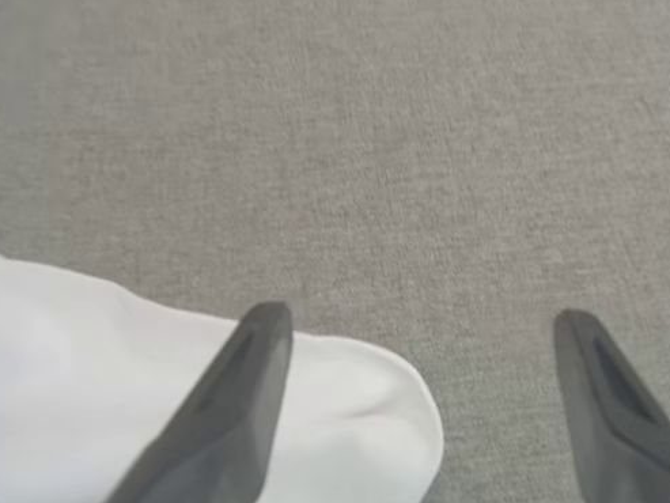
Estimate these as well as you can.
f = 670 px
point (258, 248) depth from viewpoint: 7 inches
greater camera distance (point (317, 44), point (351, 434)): point (317, 44)
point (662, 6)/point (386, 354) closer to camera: point (386, 354)
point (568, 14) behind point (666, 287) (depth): 2 inches
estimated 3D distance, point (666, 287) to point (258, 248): 4 inches
